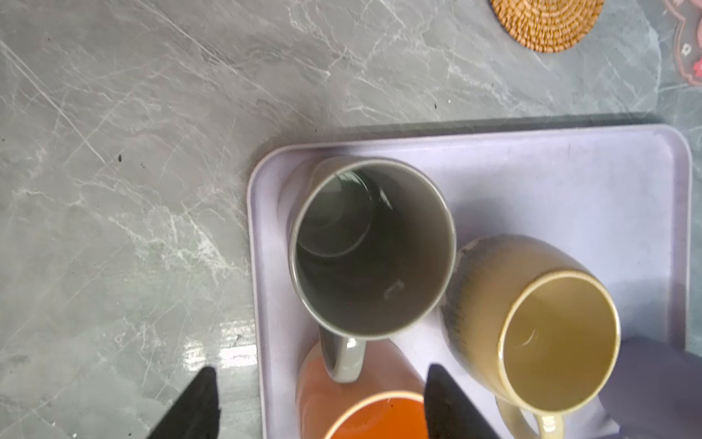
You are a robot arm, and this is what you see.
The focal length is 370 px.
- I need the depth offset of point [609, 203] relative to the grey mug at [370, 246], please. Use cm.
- 7.3 cm
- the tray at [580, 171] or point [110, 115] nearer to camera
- point [110, 115]
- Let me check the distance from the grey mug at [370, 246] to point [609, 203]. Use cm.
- 22.6 cm
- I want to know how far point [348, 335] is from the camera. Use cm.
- 17.9 cm
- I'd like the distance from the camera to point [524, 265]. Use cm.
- 24.1 cm
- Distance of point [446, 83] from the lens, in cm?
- 29.2 cm
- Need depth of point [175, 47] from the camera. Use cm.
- 24.0 cm
